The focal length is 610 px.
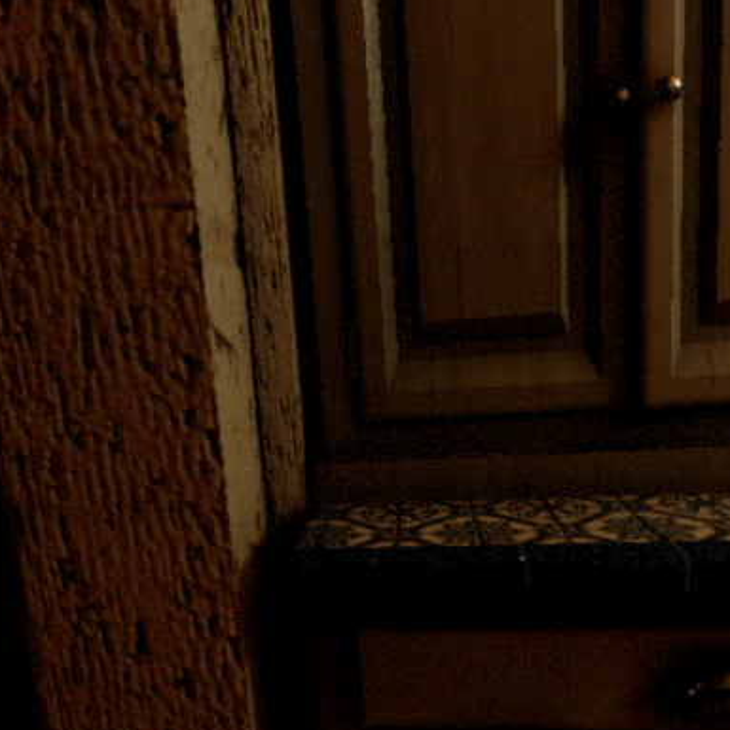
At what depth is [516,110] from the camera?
0.65m

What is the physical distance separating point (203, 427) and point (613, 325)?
1.43 feet

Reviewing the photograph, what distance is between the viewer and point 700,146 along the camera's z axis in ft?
2.11

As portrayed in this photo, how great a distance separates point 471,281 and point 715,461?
0.32 m

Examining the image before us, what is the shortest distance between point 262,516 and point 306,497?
62 millimetres

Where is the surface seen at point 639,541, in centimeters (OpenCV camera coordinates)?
(24, 16, 54)

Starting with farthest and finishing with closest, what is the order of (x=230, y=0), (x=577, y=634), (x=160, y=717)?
(x=230, y=0), (x=160, y=717), (x=577, y=634)

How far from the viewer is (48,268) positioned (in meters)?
0.53

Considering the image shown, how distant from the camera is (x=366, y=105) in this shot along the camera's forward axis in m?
0.66

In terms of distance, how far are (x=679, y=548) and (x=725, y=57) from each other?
18.3 inches

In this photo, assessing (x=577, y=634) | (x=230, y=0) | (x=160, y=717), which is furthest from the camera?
(x=230, y=0)

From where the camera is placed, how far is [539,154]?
0.65 m

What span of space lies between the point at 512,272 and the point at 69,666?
1.99 feet

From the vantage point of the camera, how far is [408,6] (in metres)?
0.65

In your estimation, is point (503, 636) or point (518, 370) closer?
point (503, 636)

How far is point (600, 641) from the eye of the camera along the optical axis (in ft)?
1.70

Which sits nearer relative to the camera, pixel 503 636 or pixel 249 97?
pixel 503 636

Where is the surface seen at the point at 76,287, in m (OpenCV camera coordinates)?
(-0.26, -0.07, 0.53)

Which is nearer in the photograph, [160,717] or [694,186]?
[160,717]

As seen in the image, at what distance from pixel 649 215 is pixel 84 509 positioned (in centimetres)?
62

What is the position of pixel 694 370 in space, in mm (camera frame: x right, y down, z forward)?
(340, 9, 649)

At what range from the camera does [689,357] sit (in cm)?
65

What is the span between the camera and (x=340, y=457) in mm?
707
